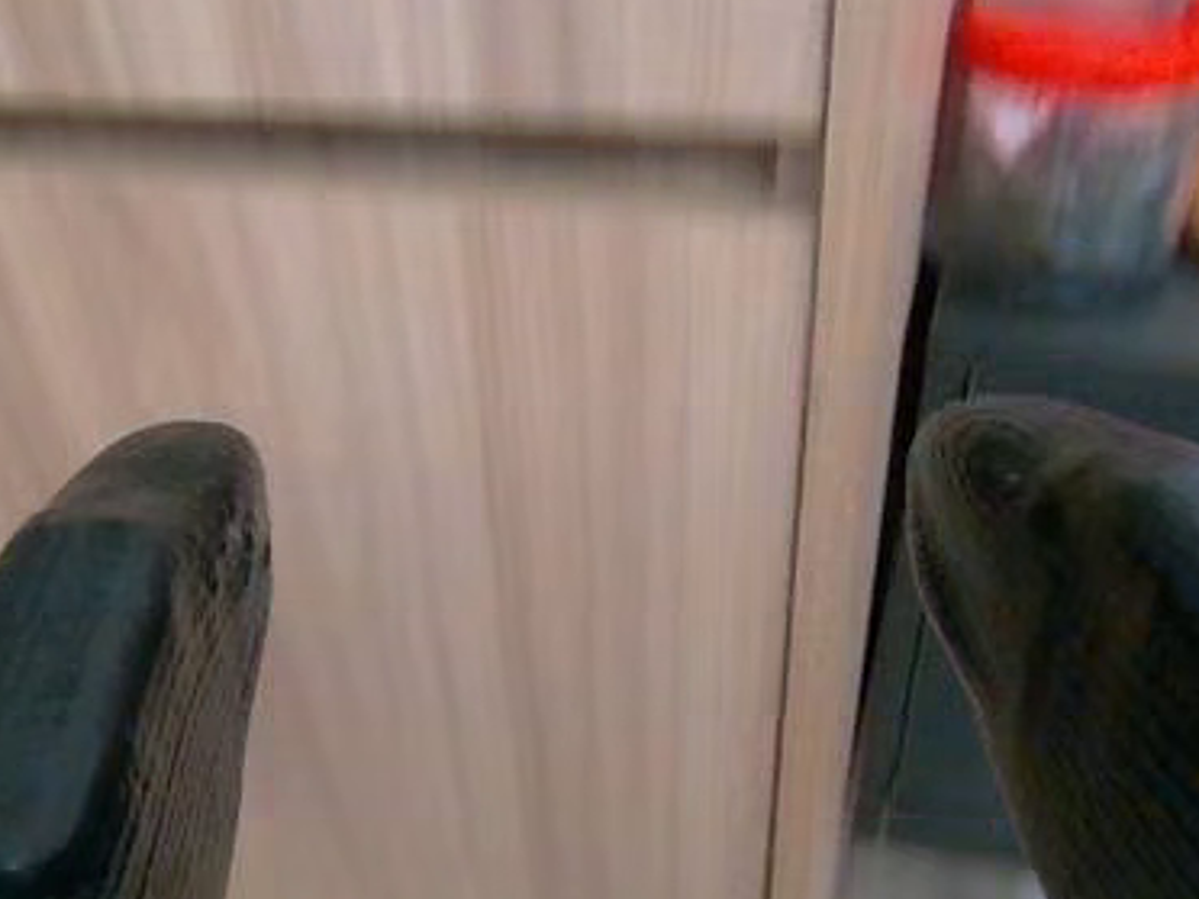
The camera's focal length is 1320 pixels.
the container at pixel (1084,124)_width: 0.091 m
